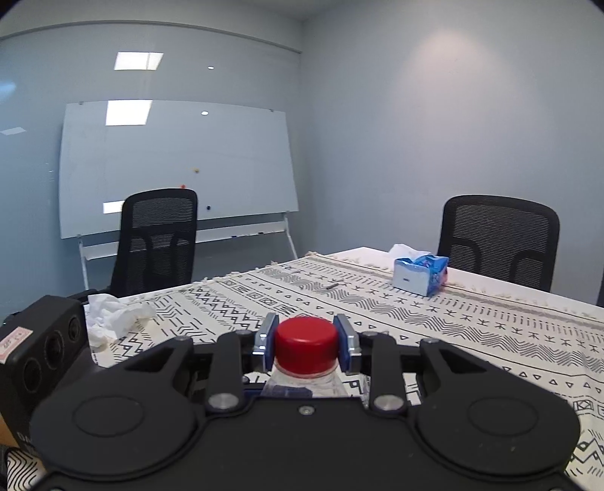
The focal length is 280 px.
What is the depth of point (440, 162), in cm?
153.1
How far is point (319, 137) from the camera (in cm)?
223.8
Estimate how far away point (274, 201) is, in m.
2.159
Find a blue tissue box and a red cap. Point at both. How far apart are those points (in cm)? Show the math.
Blue tissue box: at (422, 277), depth ≈ 61.8 cm
Red cap: at (305, 342), depth ≈ 10.5 cm
Difference across the image ≈ 27.4 cm
Depth difference = 61.8 - 10.5 = 51.3 cm
Distance = √(difference across the image² + depth difference²) = √(27.4² + 51.3²) = 58.2 cm
